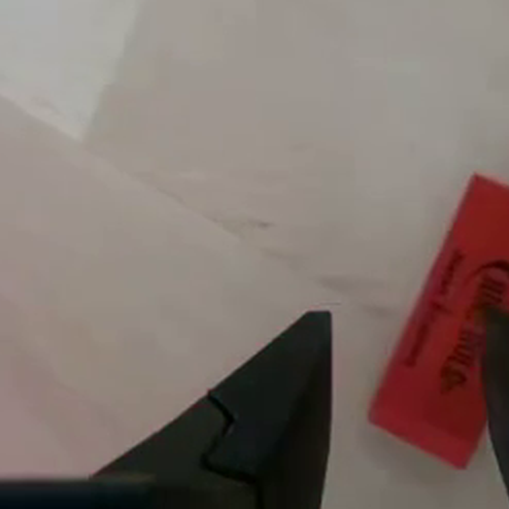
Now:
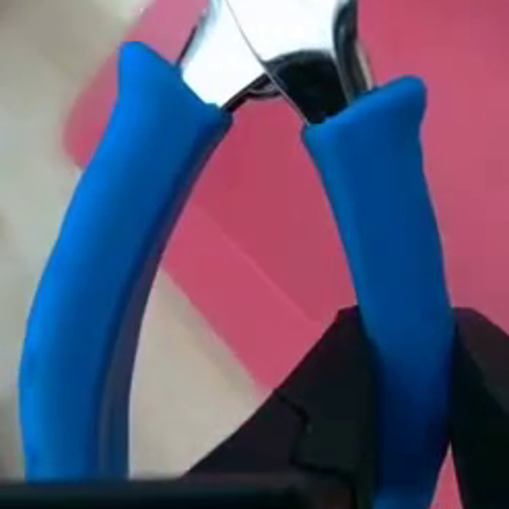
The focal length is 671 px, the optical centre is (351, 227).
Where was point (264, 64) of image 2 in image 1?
out of view
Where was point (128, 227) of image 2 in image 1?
moved
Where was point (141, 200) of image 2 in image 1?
moved
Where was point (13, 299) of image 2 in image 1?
out of view
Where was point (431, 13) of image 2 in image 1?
out of view
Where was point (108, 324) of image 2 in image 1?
moved
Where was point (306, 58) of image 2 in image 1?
moved
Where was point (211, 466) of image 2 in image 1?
on the gripper
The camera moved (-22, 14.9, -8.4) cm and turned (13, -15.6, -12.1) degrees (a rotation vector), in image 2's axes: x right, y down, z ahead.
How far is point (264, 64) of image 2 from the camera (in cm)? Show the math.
In image 1: out of view, so can't triangulate
Estimated depth ≈ 8.6 cm
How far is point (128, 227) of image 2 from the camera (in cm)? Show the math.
In image 1: it moved, so can't triangulate
Estimated depth ≈ 8.9 cm
